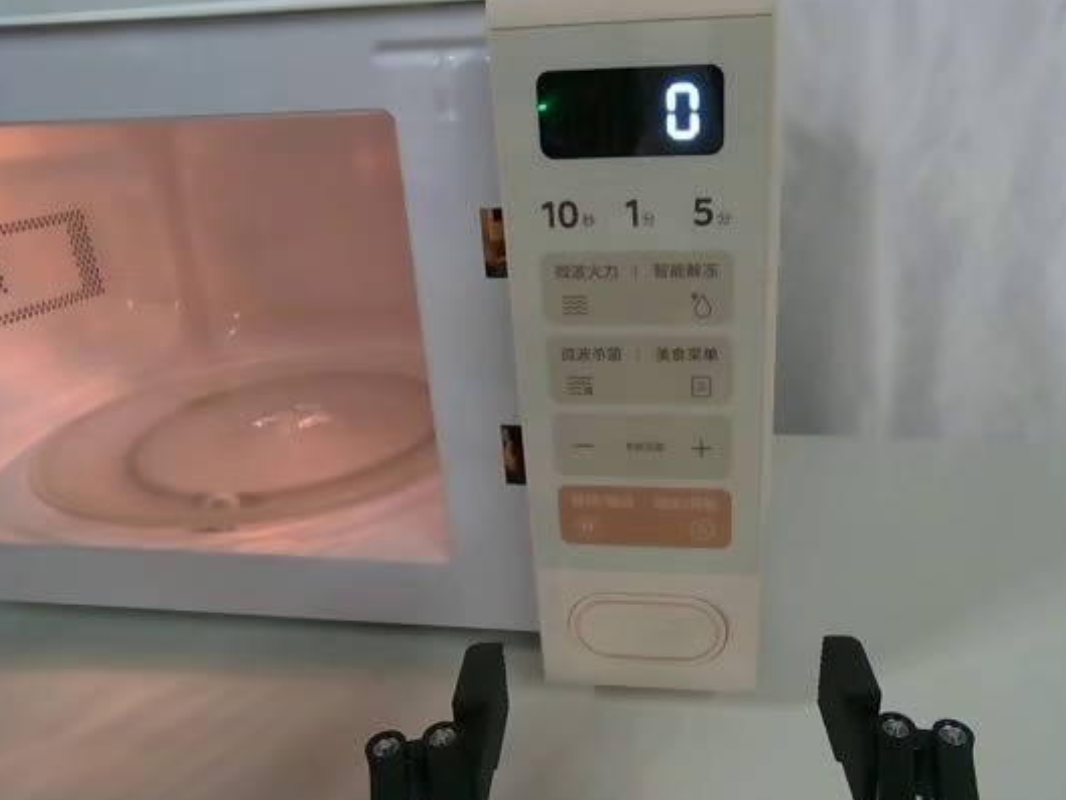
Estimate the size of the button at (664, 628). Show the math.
Physical size ≈ 5.7 cm
Edges: (570, 621), (727, 633)
Size in the image = √((727 - 570)² + (633 - 621)²) = 157 px
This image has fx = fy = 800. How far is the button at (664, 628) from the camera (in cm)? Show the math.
Distance from the camera = focal length × physical size / size in the image = 800 × 5.7 / 157 = 29.0 cm
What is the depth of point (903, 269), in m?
0.585
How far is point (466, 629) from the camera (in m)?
0.353
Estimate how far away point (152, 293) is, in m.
0.535
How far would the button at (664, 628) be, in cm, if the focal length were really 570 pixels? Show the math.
Distance from the camera = focal length × physical size / size in the image = 570 × 5.7 / 157 = 20.7 cm
